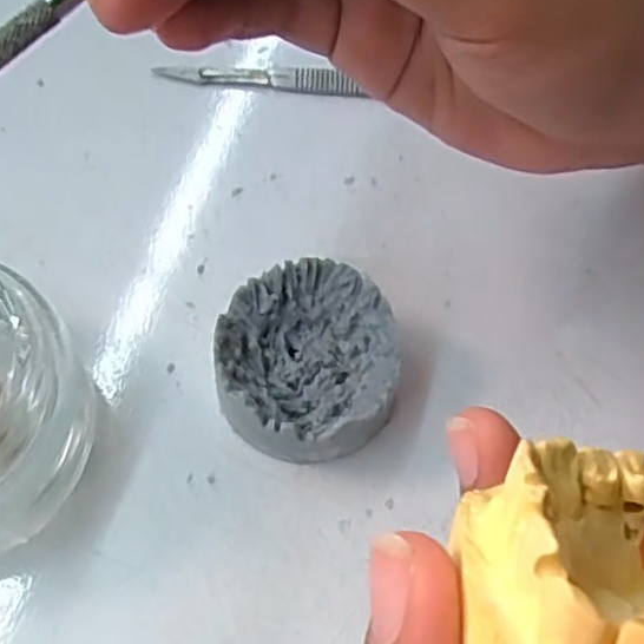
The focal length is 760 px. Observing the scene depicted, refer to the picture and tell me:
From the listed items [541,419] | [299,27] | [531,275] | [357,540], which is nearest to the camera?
[299,27]

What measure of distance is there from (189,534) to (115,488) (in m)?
0.024

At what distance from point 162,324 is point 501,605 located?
177mm

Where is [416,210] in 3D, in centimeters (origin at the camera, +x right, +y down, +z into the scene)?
(3.2, -3.8, 26.1)

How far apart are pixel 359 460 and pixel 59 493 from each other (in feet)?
0.275

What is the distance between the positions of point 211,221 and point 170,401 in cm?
6.5

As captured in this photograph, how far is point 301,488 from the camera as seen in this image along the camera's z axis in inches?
8.44

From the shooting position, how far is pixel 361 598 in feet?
0.658

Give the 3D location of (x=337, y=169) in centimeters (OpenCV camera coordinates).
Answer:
(0.5, -5.2, 26.5)

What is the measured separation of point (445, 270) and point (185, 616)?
0.132m

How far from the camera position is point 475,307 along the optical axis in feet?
0.803

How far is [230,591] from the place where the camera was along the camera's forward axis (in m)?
0.200

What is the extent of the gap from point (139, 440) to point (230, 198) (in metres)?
0.089

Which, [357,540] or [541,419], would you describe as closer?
[357,540]

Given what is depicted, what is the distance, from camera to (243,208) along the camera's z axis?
25.6 cm

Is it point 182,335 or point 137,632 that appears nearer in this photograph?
point 137,632

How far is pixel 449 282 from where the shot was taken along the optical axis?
24.8cm

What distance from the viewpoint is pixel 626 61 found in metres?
0.165

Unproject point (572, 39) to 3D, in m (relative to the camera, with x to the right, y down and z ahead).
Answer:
(0.050, -0.057, 0.158)

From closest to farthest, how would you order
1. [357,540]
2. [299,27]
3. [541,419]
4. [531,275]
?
[299,27] → [357,540] → [541,419] → [531,275]

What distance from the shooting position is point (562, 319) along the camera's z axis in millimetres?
246

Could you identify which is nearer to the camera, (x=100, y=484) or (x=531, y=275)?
(x=100, y=484)

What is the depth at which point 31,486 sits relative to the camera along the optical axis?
0.664ft
